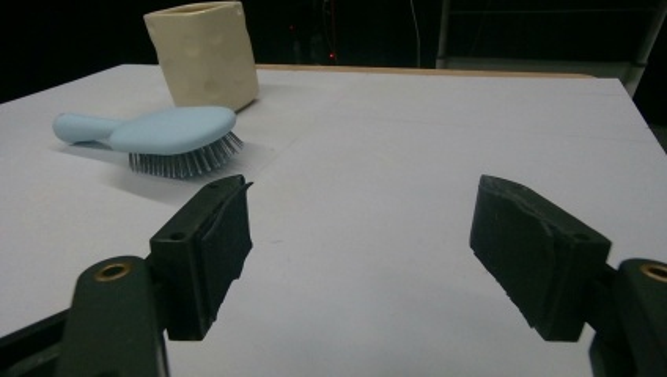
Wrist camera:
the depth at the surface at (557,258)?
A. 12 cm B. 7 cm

B.

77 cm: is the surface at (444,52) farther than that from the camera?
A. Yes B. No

A.

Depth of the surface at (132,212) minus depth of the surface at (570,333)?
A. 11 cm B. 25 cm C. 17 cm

C.

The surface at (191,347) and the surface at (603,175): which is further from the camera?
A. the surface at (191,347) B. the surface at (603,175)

B.

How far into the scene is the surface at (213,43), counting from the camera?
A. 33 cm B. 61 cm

A.

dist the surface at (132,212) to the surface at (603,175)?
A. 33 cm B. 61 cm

A.

